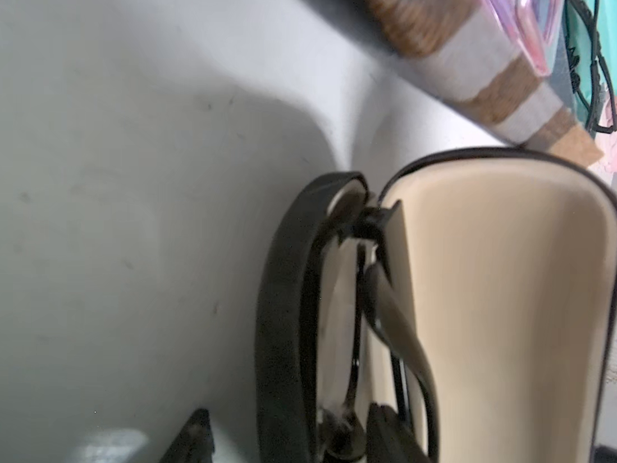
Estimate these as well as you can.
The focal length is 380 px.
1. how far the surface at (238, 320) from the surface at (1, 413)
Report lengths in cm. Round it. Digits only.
5
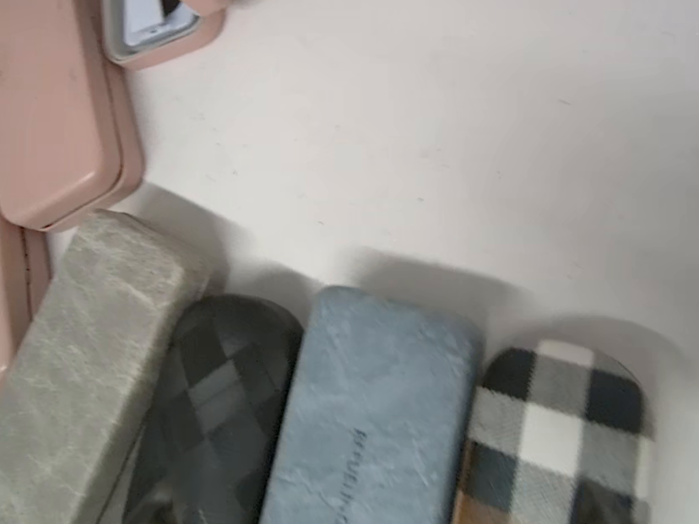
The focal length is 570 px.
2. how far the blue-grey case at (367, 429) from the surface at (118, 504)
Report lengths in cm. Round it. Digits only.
13
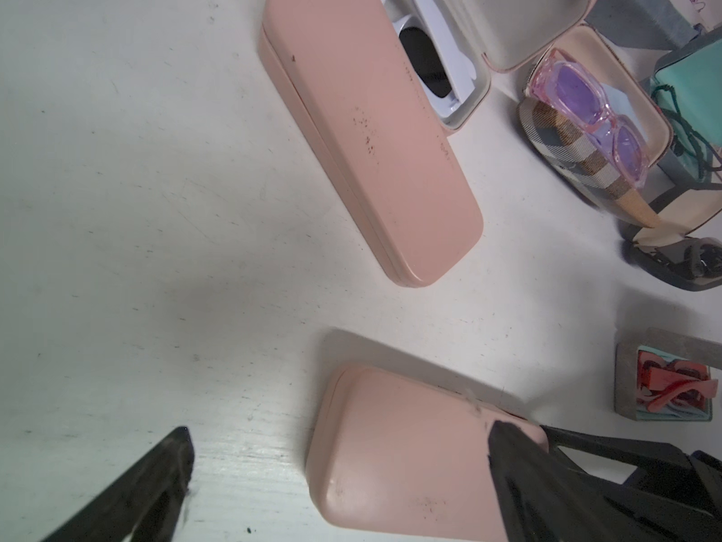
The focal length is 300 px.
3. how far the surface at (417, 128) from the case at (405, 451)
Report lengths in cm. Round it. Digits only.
17
